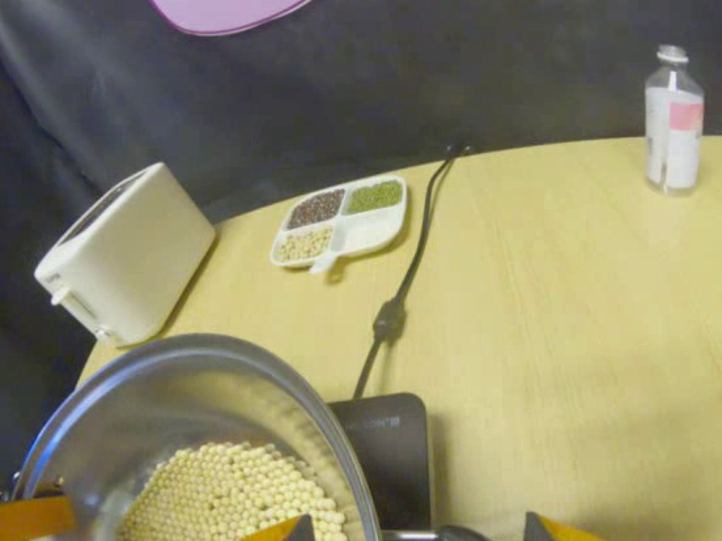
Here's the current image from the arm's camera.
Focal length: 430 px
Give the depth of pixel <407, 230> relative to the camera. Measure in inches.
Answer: 18.4 inches
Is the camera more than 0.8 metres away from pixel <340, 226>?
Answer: No
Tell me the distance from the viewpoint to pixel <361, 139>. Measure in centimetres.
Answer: 58.8 centimetres
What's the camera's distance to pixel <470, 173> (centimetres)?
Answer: 53.2 centimetres
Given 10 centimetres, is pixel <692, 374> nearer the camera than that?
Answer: No
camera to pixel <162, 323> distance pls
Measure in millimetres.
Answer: 489 millimetres
